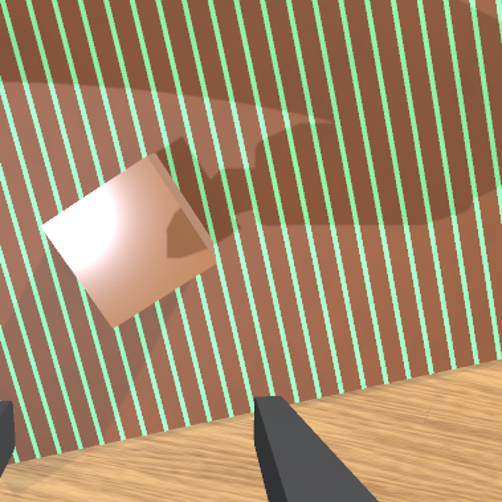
The distance from the fingertips to the block is 13.2 centimetres.
Pointing the fingers straight at pixel <301, 182> calls for a shift of 7.7 centimetres right and 3.8 centimetres up.
The gap between the jaw tips and pixel <62, 415> is about 21.9 centimetres.
Measured from the fingertips, pixel <278, 175> is 20.1 centimetres away.
In the gripper's forward direction, the gap from the tips to pixel <301, 182> measures 18.6 centimetres.
